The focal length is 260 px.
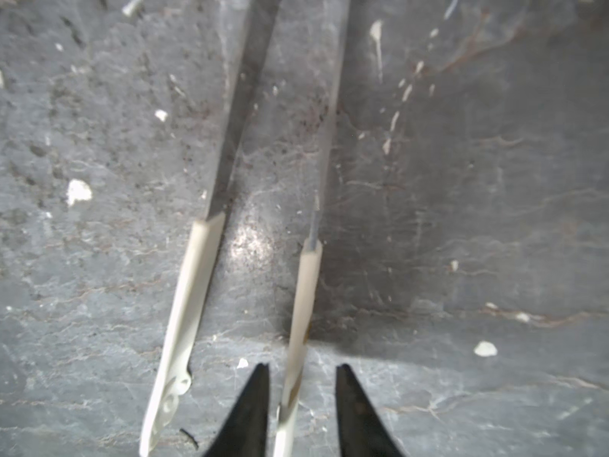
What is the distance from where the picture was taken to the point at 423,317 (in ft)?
0.310

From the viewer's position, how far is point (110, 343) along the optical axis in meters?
0.121

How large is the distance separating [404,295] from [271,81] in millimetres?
79

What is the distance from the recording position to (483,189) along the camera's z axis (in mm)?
76

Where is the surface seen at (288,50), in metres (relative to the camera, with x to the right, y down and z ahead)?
(-0.004, -0.045, 0.069)

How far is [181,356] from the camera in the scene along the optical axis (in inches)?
4.34

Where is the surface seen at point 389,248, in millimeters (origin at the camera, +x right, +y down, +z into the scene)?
(29, 6, 86)

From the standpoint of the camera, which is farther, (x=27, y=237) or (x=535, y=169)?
(x=27, y=237)

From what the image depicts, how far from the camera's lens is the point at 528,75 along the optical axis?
0.065 m

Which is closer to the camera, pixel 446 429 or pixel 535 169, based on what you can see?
pixel 535 169

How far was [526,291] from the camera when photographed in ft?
0.282

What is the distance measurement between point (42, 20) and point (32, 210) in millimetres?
63

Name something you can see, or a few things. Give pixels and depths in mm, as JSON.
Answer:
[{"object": "dark floor", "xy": [507, 237], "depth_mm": 80}]

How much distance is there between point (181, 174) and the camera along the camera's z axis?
0.086 metres

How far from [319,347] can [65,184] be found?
0.365 ft

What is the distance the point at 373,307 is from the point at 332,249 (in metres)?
0.027

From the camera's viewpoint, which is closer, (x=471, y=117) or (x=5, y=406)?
(x=471, y=117)

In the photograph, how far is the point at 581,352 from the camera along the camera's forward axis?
0.092 m
